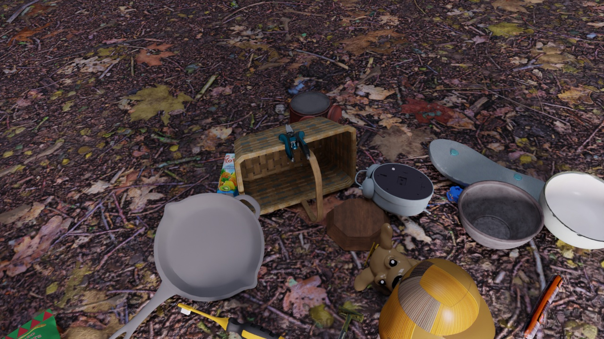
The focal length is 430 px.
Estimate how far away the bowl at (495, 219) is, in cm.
80.0
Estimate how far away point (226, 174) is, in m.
0.92
